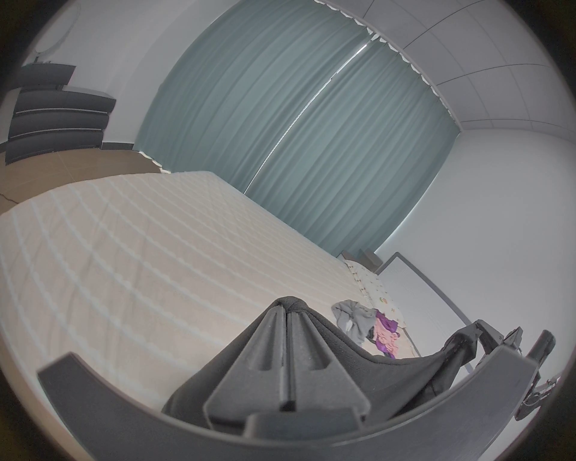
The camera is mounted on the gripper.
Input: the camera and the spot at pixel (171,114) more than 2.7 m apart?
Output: No
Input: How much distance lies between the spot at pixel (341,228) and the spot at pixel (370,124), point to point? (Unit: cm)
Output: 117.4 cm
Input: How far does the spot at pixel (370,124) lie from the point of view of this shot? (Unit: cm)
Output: 130.1 cm
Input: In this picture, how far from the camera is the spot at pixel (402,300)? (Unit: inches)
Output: 44.5 in
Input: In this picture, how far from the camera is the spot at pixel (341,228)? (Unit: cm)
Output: 171.5 cm
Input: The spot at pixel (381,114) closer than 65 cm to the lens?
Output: No
